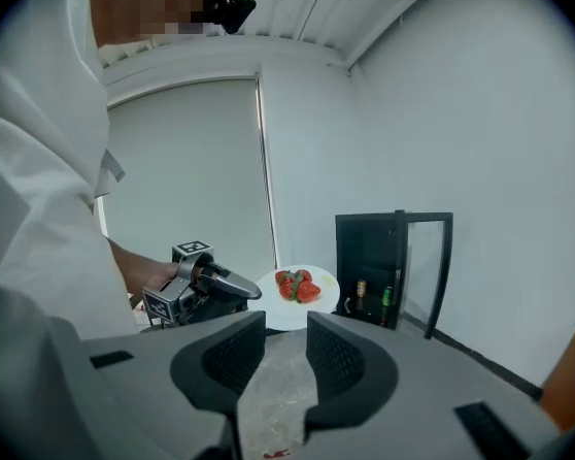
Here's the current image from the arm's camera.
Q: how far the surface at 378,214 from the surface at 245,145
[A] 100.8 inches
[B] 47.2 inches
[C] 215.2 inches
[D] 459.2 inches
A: B
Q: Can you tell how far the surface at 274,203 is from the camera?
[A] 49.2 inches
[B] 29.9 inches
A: A
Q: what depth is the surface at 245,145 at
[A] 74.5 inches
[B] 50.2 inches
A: B
